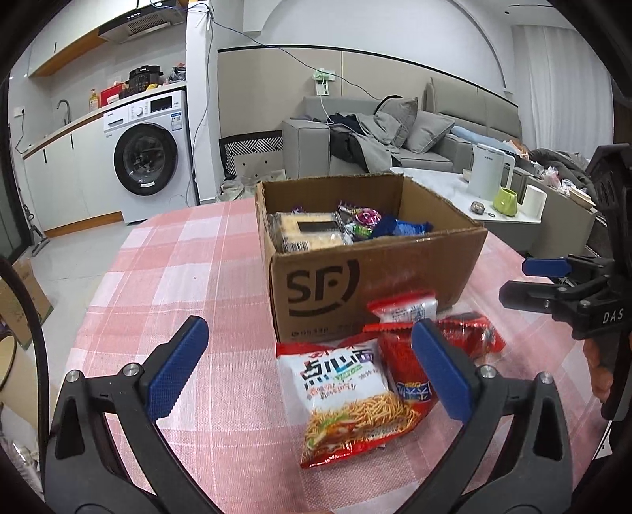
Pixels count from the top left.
What is the distance between the camera and the white kettle in cm? Leave out the unit. Answer "N/A" if you can't see it. 88.8
How far apart are the spot at (154, 208) and the noodle-snack bag located at (348, 395) in real space, point to point in cm? Leave out the unit. Answer "N/A" if you can't see it. 217.4
dist the spot at (210, 305) to the spot at (187, 360) in cm? Leave out the unit. 23.5
